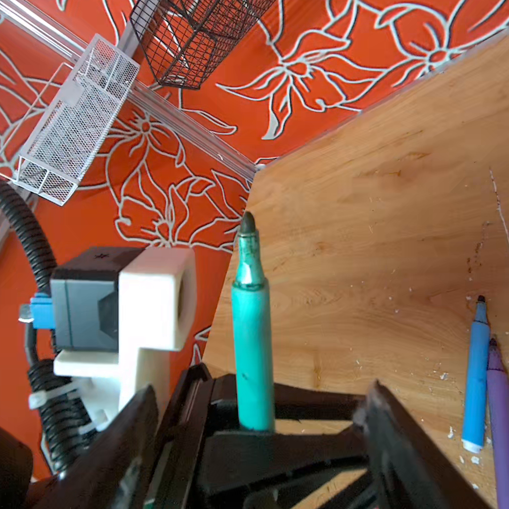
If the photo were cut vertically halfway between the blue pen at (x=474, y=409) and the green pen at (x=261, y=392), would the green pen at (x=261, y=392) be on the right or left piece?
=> left
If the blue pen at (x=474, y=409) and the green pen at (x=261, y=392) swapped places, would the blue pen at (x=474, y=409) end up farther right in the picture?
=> no
